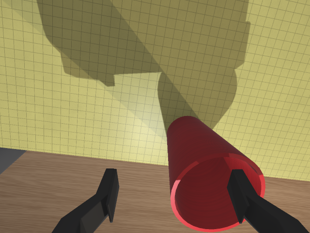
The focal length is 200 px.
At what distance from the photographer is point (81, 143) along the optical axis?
0.239 m

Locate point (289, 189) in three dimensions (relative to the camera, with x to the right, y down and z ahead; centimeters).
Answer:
(76.0, 41.2, 111.6)

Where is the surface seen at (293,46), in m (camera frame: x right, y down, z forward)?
(0.153, -0.077, 0.218)

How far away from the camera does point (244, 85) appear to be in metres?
0.229

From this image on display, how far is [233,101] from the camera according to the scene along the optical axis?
23.5cm

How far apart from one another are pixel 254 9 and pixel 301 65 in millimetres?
85

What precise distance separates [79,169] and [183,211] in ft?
3.079

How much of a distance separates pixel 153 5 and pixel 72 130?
163mm

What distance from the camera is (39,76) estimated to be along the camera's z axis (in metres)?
0.211

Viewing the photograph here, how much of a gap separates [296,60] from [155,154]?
19.8cm

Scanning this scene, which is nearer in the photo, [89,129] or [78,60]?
[78,60]

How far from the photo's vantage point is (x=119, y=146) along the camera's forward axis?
24.4cm

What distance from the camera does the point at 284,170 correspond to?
0.893 feet

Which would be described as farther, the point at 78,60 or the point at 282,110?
the point at 282,110

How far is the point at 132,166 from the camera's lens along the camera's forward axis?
999 mm

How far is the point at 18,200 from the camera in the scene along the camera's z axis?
1020 mm

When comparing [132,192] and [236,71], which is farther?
[132,192]
